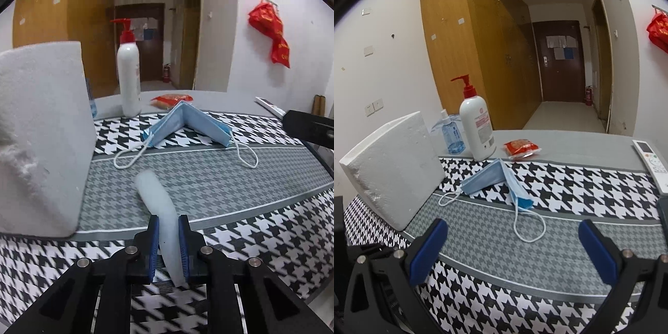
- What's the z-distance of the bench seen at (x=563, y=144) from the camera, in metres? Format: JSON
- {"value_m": 0.36}
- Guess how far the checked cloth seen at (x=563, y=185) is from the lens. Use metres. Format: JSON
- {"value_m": 0.25}
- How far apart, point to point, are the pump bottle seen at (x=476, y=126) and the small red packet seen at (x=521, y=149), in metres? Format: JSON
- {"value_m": 0.11}
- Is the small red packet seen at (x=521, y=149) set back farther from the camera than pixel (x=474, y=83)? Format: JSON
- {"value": false}
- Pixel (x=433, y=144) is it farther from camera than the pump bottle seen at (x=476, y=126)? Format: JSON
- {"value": true}
